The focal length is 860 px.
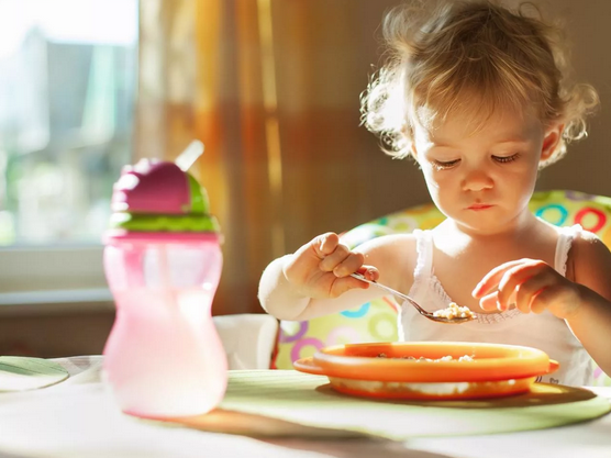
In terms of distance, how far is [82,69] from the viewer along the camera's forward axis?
7.89 ft

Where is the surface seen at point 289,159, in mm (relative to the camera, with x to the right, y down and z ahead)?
(-38, -167, 2078)

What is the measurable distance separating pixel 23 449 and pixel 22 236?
1.94 meters

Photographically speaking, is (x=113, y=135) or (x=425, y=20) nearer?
(x=425, y=20)

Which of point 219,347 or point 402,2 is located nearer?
point 219,347

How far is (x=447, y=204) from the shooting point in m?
1.16

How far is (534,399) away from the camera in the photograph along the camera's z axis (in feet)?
2.25

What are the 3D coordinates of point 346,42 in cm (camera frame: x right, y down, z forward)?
(10, -46, 214)

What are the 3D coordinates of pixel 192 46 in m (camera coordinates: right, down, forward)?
(-0.26, -0.43, 2.03)

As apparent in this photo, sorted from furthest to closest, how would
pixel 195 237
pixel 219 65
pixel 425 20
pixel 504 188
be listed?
1. pixel 219 65
2. pixel 425 20
3. pixel 504 188
4. pixel 195 237

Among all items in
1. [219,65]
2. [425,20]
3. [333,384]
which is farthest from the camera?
[219,65]

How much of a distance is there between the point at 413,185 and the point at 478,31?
3.49 ft

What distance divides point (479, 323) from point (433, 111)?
0.30 metres

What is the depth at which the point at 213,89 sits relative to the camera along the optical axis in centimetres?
203

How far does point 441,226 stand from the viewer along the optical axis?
134 cm

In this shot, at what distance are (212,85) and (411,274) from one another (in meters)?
0.91

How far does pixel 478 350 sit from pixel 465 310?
0.58ft

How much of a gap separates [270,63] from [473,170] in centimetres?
106

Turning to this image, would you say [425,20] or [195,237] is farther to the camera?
[425,20]

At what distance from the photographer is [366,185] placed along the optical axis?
2.16 meters

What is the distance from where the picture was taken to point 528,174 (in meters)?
1.14

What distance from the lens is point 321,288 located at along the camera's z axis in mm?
931

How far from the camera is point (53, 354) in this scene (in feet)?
6.96
